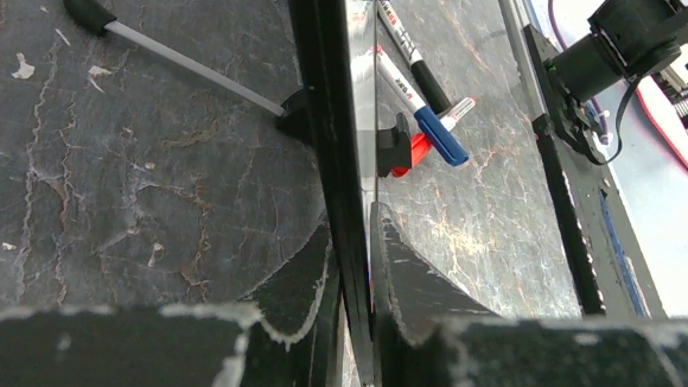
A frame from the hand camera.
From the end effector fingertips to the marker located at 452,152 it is 16.7 centimetres.
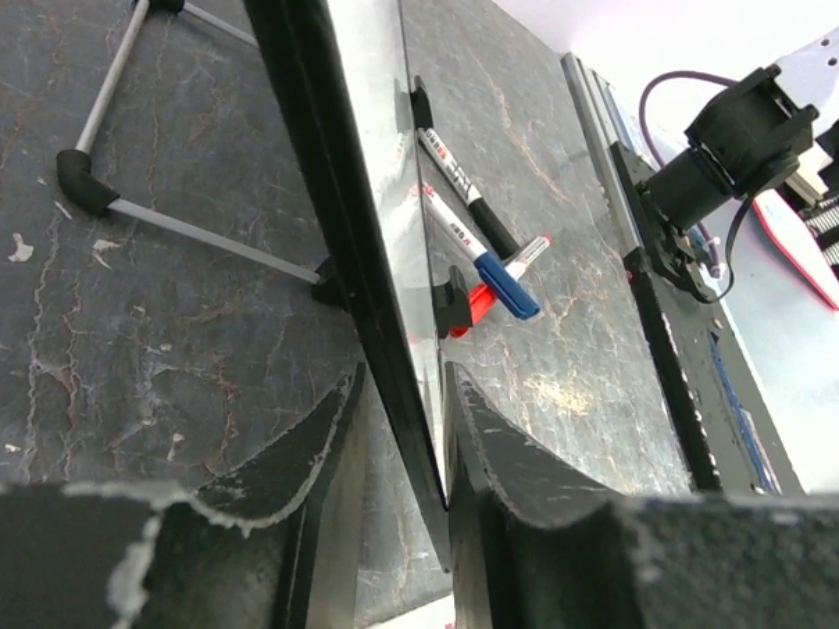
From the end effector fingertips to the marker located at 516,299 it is 17.2 centimetres.
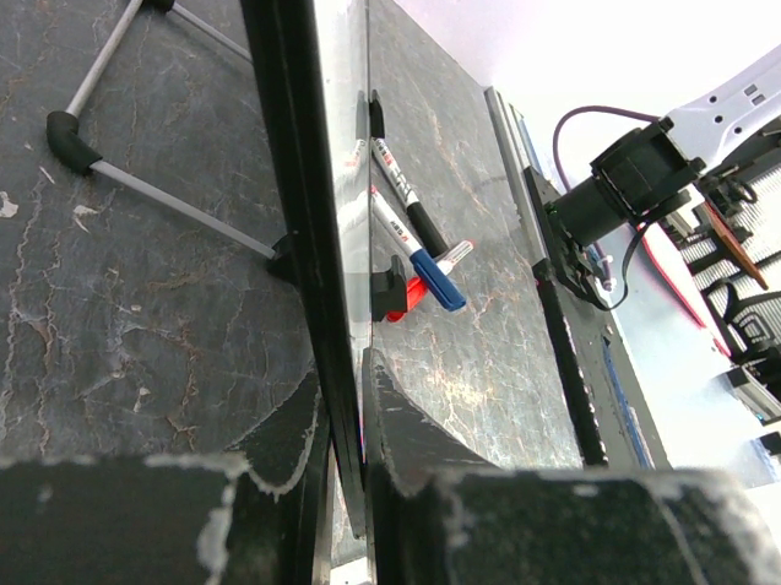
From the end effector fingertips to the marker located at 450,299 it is 16.7 centimetres.
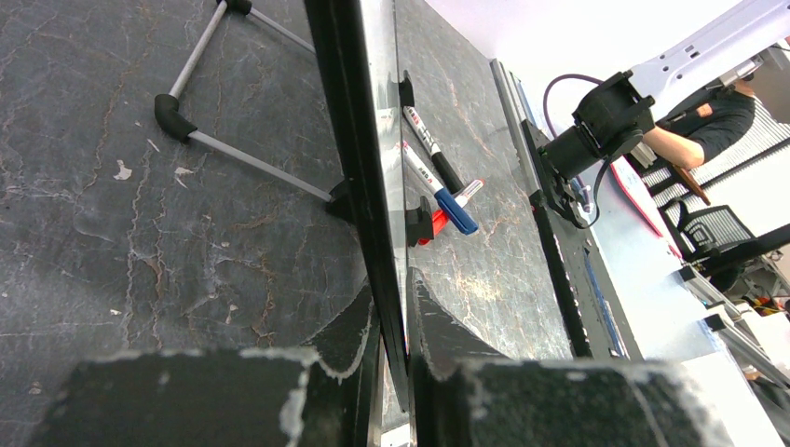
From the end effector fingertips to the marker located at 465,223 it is 16.8 centimetres.
